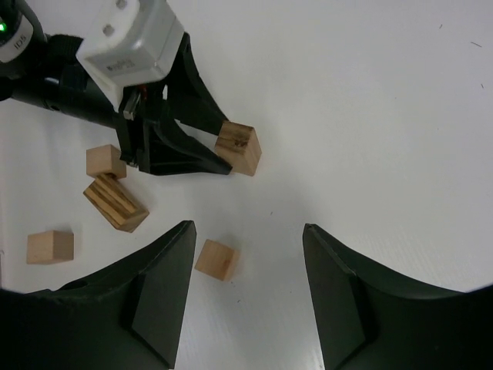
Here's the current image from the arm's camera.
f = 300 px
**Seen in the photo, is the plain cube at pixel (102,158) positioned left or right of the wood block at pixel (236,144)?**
left

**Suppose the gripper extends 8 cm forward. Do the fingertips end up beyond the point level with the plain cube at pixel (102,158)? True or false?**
false

